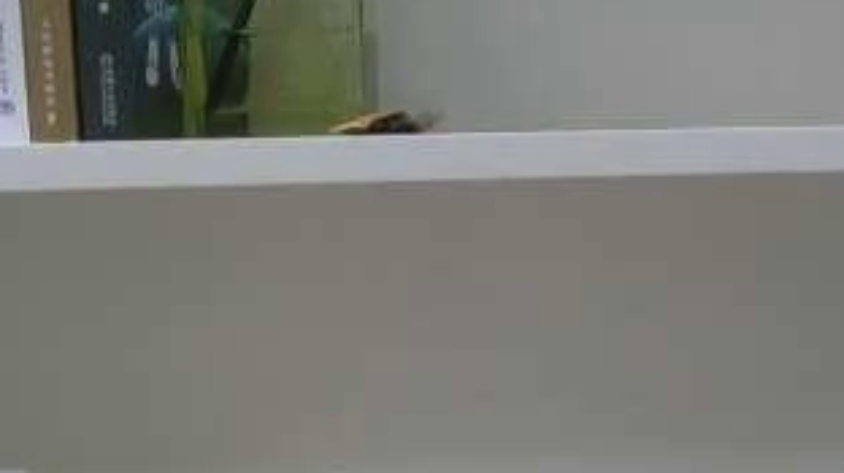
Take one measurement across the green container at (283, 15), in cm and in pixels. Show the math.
Real size ≈ 9.1 cm
Edge pixels: (181, 19), (370, 13)
Size in pixels = √((370 − 181)² + (19 − 13)²) = 189 px
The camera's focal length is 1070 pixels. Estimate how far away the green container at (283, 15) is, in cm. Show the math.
Depth = focal length × real size / size in pixels = 1070 × 9.1 / 189 = 51.5 cm
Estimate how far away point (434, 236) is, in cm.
65.9
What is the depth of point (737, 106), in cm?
66.2
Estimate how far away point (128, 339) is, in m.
0.653
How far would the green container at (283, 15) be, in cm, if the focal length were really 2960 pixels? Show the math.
Depth = focal length × real size / size in pixels = 2960 × 9.1 / 189 = 142.5 cm
